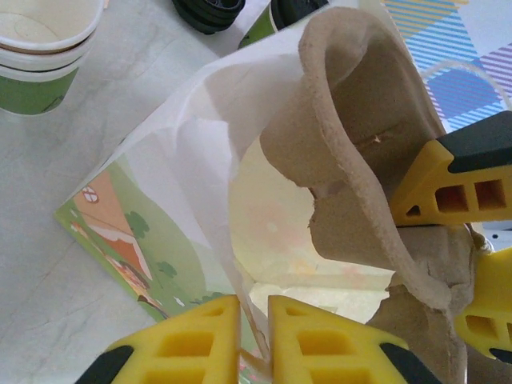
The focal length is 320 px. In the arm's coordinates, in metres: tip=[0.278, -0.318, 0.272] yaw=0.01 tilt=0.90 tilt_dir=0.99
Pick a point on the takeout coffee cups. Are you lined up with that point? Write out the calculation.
Takeout coffee cups: pixel (40, 56)
Where the gripper would land if lowered straight down: (99, 286)
Offset right in the picture ≈ -0.068 m
Offset up in the picture ≈ 0.133 m
Picture right, in the arm's axes = (cos(yaw), sin(yaw)) = (cos(0.01), sin(0.01)) = (1.000, 0.010)
Picture up, in the arm's axes = (-sin(yaw), cos(yaw)) = (-0.010, 1.000)
Move = offset right * picture right + offset up * picture up = -0.068 * (1.000, 0.010) + 0.133 * (-0.010, 1.000) = (-0.069, 0.132) m
Target = tip + move = (0.278, -0.318) + (-0.069, 0.132) = (0.209, -0.186) m
Distance to move = sqrt((-0.069)^2 + 0.132^2) = 0.149 m
Lined up (within 0.02 m)? 0.149 >= 0.02, so no
